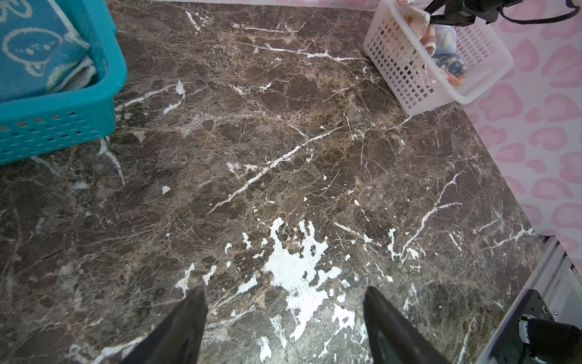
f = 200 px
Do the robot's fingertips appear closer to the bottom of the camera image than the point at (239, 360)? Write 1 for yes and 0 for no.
0.
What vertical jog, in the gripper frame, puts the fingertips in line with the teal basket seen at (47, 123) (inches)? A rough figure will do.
The teal basket seen at (47, 123) is 2 in up.
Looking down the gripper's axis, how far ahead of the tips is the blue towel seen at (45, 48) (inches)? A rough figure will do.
That'd be 8 in.
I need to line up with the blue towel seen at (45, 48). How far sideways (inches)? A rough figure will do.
From here, 10 in left.
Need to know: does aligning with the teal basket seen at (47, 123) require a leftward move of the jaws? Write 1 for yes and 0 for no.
1
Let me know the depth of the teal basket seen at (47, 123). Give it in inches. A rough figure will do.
Approximately 7 in.
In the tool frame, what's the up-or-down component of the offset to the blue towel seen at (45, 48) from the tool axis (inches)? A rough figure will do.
Should be 4 in up.
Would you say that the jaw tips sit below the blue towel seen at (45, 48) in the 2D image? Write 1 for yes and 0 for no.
1.
